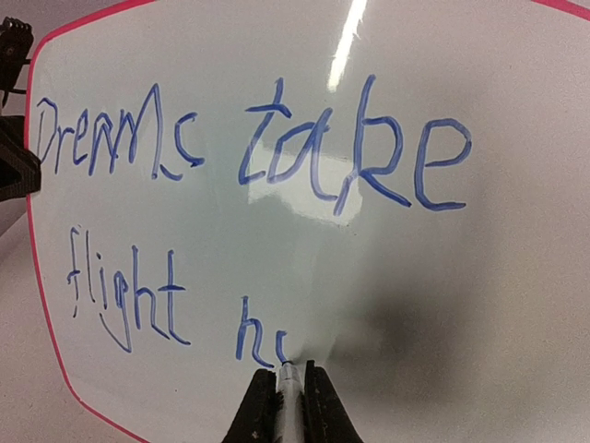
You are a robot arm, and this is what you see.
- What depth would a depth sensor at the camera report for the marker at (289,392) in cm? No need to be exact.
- 8cm
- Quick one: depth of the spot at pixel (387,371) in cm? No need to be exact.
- 12cm
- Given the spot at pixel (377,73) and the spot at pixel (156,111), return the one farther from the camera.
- the spot at pixel (156,111)
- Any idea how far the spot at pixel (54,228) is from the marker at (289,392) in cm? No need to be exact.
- 18cm
